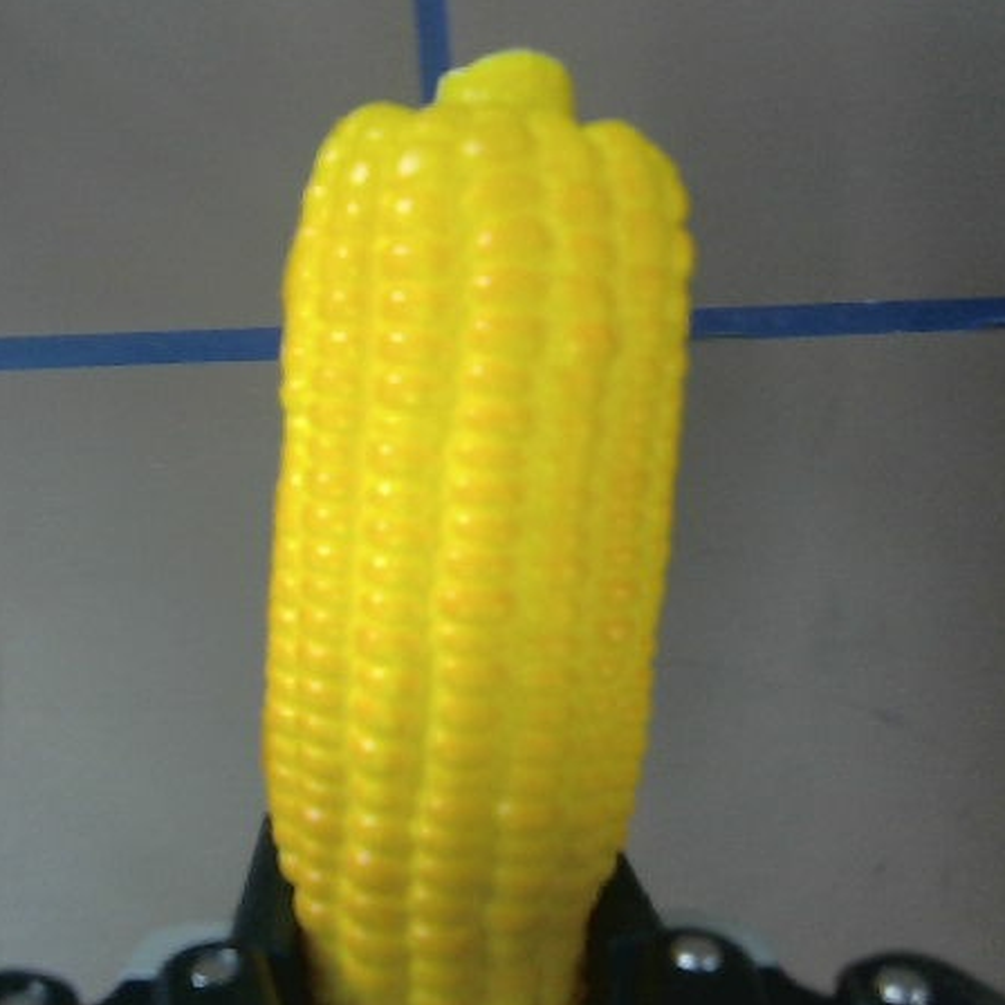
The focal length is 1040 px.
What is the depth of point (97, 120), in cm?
31.3
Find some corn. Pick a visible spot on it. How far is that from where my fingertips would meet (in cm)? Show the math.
Where the fingertips would meet: at (429, 869), depth: about 16.0 cm
Corn: at (485, 288), depth: about 11.0 cm
Ahead = object depth - fingertip depth = 11.0 - 16.0 = -5.0 cm
Right of the fingertips: about 0.2 cm
Down from the fingertips: about -8.0 cm
Distance = sqrt(ahead^2 + right^2 + down^2) = sqrt((-5.0)^2 + 0.2^2 + (-8.0)^2) = 9.4 cm
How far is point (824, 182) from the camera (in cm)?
31.6
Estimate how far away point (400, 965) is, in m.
0.120
